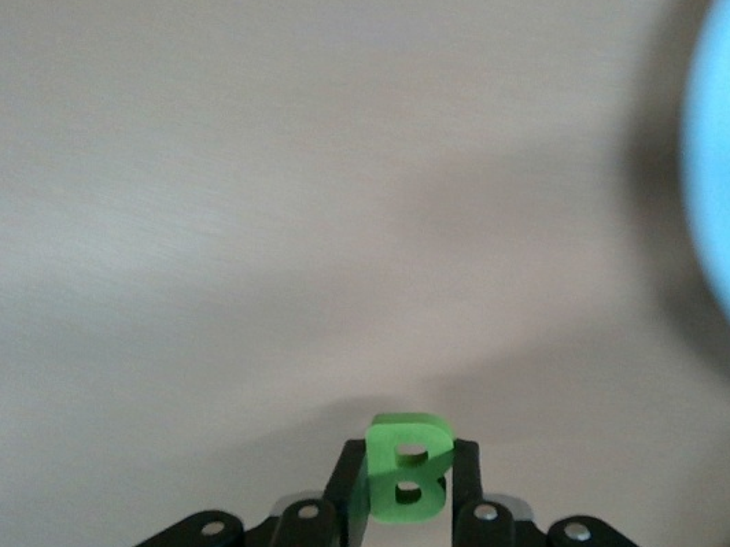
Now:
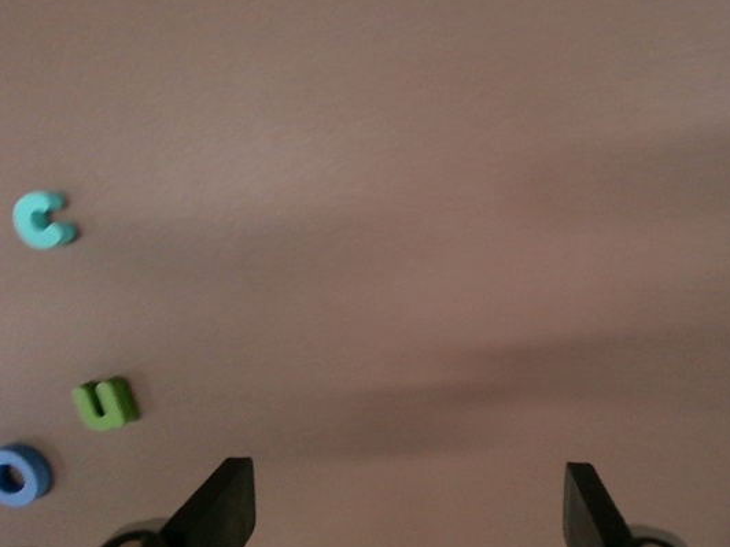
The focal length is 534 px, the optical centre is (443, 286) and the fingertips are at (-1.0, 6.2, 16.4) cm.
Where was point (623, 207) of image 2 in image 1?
[497, 231]
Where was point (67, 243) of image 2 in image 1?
out of view
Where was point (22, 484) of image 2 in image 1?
out of view
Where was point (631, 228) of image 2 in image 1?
[510, 254]
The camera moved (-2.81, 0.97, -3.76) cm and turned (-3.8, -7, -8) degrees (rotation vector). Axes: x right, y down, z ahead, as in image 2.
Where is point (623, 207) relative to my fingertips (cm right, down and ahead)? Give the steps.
Same point in image 1: (497, 231)
Lens distortion: small
Without the rotation = (497, 231) rotated by (3.8, 7, 8) degrees = (575, 206)
Parallax in x = 575 - 623 = -48 px
Pixels from centre = 575 - 443 = 132 px
Depth = (focal length * move right - pixels from centre * move ahead) / parallax = (534 * (-2.81) - 132 * (-3.76)) / (-48) = (-1500.54 - (-496.32)) / (-48) = -1004.22 / (-48) = 20.9 cm
Right of the camera = (x - centre x) * depth / focal length = (623 - 443) * 20.9 / 534 = 7.0 cm
Down from the camera = (y - centre y) * depth / focal length = (207 - 286) * 20.9 / 534 = -3.1 cm
From the fingertips = (right, down, depth) - fingertips = (7.0, -3.1, 20.9) - (-1.0, 6.2, 16.4) = (8.0, -9.3, 4.5) cm
Between the fingers? no
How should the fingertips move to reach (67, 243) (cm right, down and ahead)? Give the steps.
Same point in image 1: out of view, so can't triangulate
Estimated depth: about 25.2 cm
Right of the camera: about -18.0 cm
Down from the camera: about -2.1 cm
From the fingertips = (right, down, depth) - fingertips = (-18.0, -2.1, 25.2) - (-1.0, 6.2, 16.4) = (-17.0, -8.3, 8.8) cm
Between the fingers? no
